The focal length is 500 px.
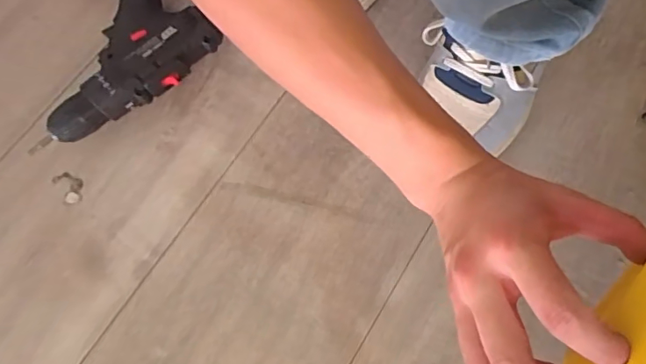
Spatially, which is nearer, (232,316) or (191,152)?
(232,316)

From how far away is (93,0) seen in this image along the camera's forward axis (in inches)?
24.12

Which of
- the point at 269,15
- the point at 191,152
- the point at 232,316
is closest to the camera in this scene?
the point at 269,15

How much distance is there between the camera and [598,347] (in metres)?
0.210

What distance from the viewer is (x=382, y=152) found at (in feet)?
1.018

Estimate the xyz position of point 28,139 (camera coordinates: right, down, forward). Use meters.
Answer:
(-0.285, -0.046, 0.556)

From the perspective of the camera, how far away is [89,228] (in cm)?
52.5

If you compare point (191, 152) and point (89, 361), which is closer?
point (89, 361)

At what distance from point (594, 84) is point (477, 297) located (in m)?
0.351

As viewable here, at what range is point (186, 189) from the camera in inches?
20.28

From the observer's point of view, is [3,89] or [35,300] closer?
[35,300]

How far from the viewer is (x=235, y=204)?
50.7cm

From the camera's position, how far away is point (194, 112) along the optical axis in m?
0.543

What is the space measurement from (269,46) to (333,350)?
0.277 meters

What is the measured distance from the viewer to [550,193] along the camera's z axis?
26.5cm

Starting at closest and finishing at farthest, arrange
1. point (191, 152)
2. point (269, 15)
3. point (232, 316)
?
point (269, 15) → point (232, 316) → point (191, 152)

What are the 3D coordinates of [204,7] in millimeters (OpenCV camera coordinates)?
(-65, -99, 292)

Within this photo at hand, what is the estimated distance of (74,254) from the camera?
519mm

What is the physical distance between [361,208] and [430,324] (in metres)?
0.124

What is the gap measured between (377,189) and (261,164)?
11.9 centimetres

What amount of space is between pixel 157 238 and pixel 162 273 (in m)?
0.033

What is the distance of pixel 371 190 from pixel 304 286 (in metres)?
0.107

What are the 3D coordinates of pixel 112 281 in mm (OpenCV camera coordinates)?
(-181, 86, 494)
